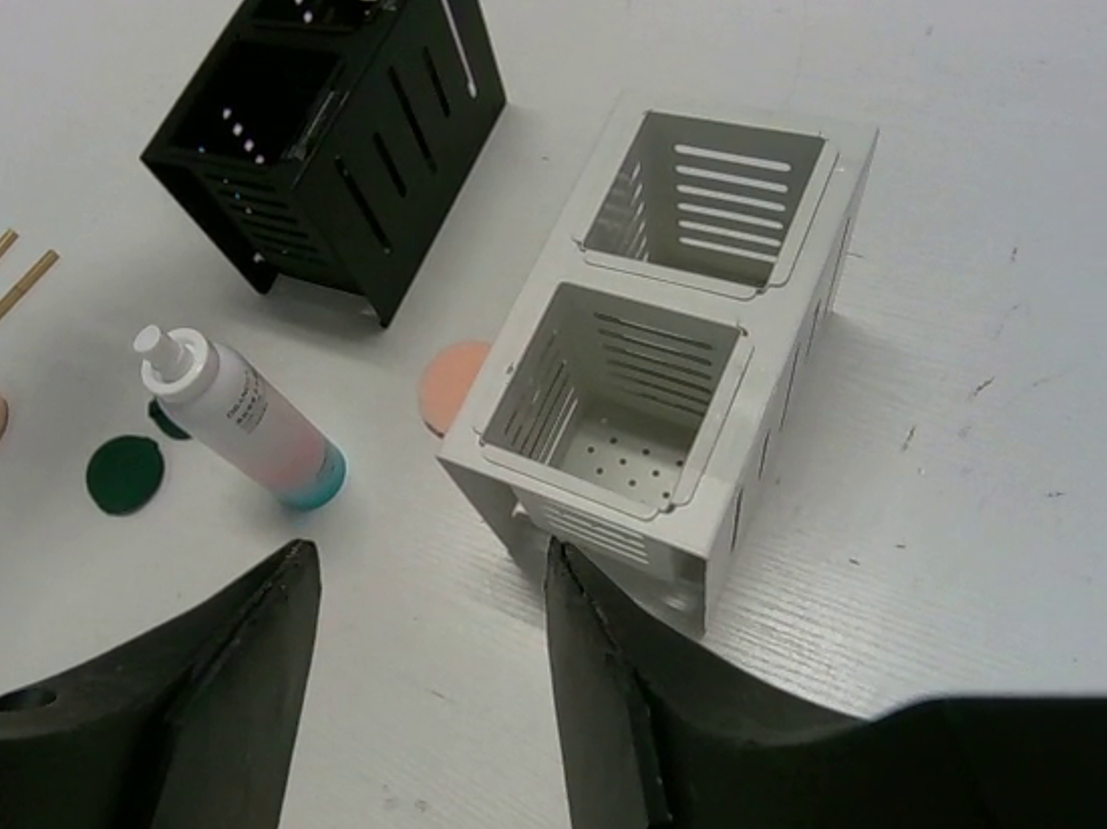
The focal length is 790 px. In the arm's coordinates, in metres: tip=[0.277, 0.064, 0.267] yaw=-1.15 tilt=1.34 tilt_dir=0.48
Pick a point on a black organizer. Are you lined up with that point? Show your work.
Black organizer: at (319, 145)
Spot straight below the gripper: (596, 730)
Offset right in the image ≈ -0.102 m
Offset up in the image ≈ 0.260 m
Image right, in the arm's axes = (cos(yaw), sin(yaw)) = (cos(-1.15), sin(-1.15)) = (0.408, -0.913)
Image up, in the arm's axes = (-sin(yaw), cos(yaw)) = (0.913, 0.408)
Move = offset right * image right + offset up * image up = -0.102 * (0.408, -0.913) + 0.260 * (0.913, 0.408) = (0.196, 0.199) m
New position = tip + move = (0.277, 0.064) + (0.196, 0.199) = (0.473, 0.263) m
Length of the move = sqrt(0.196^2 + 0.199^2) = 0.279 m
Lined up (within 0.02 m)? 0.279 >= 0.02, so no
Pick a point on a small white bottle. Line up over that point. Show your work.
Small white bottle: at (204, 383)
Spot straight below the gripper: (596, 730)
Offset right in the image ≈ -0.146 m
Offset up in the image ≈ 0.133 m
Image right, in the arm's axes = (cos(yaw), sin(yaw)) = (cos(-1.15), sin(-1.15)) = (0.408, -0.913)
Image up, in the arm's axes = (-sin(yaw), cos(yaw)) = (0.913, 0.408)
Move = offset right * image right + offset up * image up = -0.146 * (0.408, -0.913) + 0.133 * (0.913, 0.408) = (0.062, 0.188) m
New position = tip + move = (0.277, 0.064) + (0.062, 0.188) = (0.339, 0.252) m
Length of the move = sqrt(0.062^2 + 0.188^2) = 0.198 m
Lined up already (within 0.02 m)? 0.198 >= 0.02, so no
